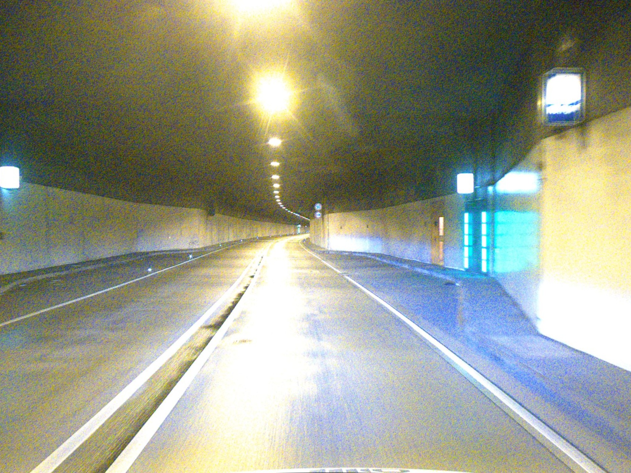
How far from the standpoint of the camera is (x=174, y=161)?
34514mm

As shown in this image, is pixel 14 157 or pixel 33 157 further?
pixel 33 157

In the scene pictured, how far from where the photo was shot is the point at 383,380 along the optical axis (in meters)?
6.68

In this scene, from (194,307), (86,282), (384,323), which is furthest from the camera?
(86,282)

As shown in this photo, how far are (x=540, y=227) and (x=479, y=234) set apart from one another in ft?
35.5

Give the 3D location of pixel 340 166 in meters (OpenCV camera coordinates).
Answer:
(1.43, -3.81, 36.29)

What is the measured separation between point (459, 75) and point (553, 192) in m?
6.82

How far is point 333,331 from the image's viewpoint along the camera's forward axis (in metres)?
9.73

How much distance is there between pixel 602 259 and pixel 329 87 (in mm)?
10020

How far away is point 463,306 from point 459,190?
1062cm

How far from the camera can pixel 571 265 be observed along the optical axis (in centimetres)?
801

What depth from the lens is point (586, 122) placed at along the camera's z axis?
755 centimetres

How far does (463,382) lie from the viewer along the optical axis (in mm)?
6537

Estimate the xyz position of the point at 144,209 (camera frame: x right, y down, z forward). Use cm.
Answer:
(-1025, -154, 3831)

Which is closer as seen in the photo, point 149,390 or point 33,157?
point 149,390

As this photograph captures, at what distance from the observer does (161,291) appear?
15984mm

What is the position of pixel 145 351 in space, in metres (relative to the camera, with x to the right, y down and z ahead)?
(-2.15, 1.39, 8.10)

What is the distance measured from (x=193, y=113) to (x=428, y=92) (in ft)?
24.8

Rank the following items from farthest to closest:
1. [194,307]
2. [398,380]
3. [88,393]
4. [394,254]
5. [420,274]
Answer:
[394,254] → [420,274] → [194,307] → [398,380] → [88,393]

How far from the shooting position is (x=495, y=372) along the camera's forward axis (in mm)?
7044

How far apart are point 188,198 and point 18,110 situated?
997 inches

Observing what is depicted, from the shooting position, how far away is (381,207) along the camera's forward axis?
38754 mm

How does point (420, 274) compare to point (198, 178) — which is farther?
point (198, 178)
